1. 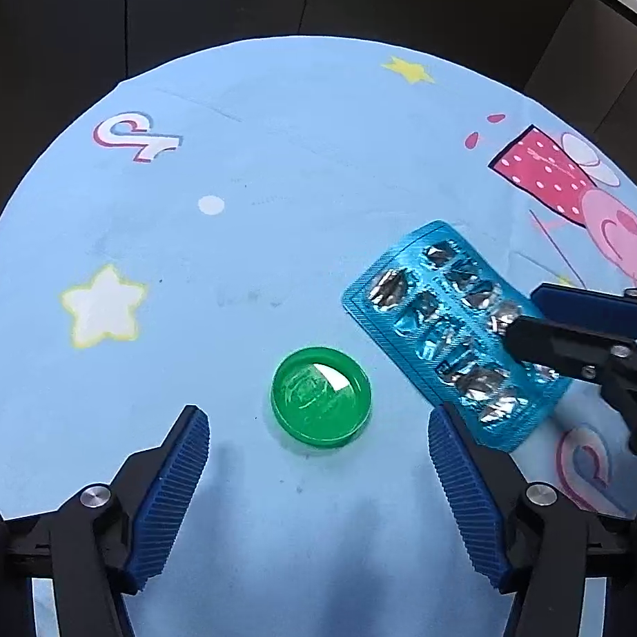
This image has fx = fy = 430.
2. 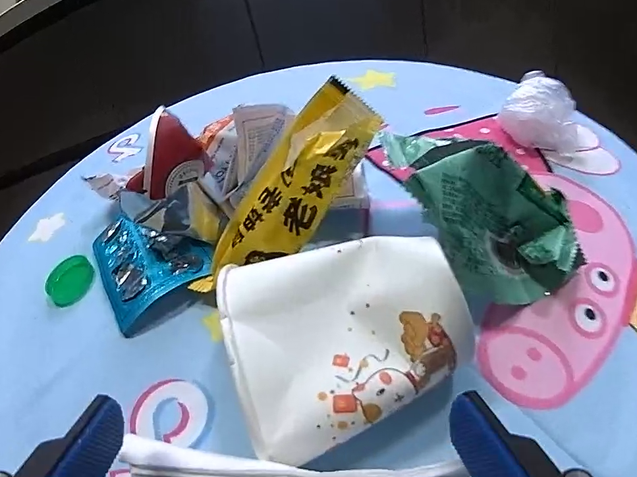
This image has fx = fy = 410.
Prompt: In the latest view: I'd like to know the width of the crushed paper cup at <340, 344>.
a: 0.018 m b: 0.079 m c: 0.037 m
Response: b

